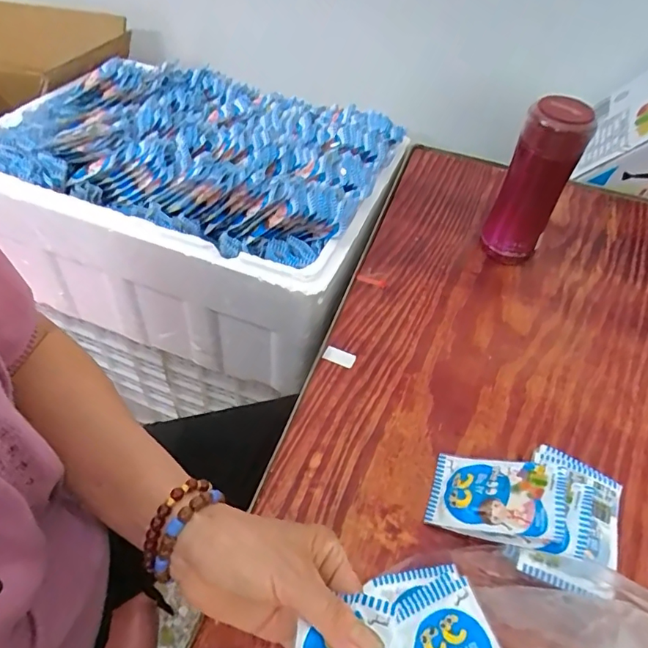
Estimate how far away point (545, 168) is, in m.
0.526
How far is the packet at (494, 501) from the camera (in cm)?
40.2
